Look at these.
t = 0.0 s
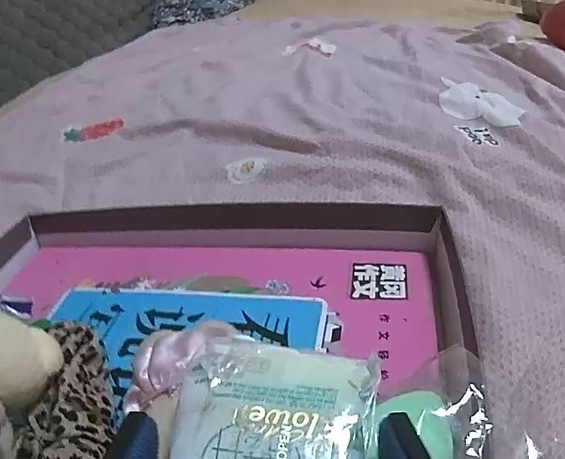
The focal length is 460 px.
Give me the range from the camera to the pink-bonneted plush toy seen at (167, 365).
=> 16.9 cm.
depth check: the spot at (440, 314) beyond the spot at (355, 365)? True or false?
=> True.
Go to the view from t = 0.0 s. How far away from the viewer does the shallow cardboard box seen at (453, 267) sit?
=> 22.3 cm.
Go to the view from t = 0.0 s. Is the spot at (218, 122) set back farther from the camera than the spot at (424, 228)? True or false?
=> True.
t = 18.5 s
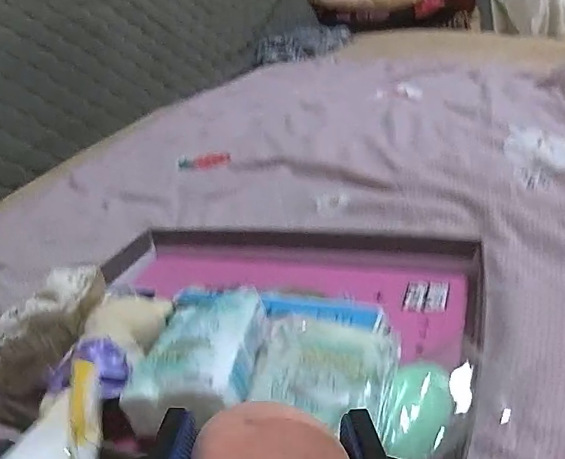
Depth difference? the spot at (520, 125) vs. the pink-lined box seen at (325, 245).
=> 17.6 cm.
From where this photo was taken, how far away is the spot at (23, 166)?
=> 75.2 cm.
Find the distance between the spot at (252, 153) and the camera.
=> 61.6 cm.
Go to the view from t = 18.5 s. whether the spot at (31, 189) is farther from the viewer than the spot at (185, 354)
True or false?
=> True.
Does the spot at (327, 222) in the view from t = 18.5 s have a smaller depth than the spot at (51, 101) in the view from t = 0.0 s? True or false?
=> True.
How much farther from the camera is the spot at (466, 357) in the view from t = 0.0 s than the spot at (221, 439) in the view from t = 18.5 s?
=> 5.1 cm.
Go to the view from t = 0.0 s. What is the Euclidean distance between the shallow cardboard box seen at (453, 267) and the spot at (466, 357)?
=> 8.1 cm.
